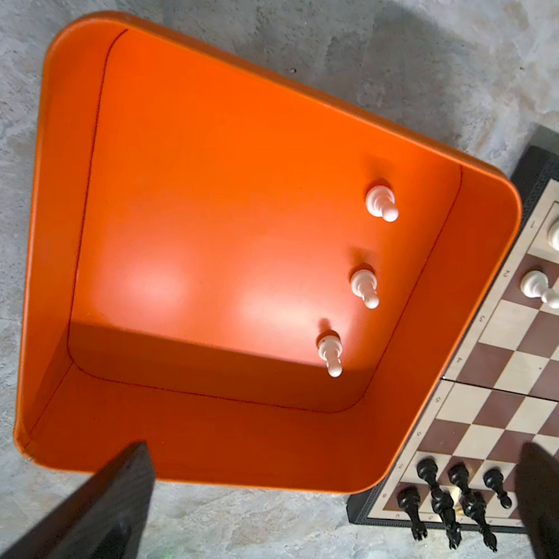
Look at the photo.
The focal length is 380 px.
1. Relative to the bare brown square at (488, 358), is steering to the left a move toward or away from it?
away from
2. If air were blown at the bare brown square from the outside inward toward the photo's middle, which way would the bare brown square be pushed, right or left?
left
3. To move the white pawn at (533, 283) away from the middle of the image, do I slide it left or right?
right
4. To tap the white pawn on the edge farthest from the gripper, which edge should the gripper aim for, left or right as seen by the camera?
right
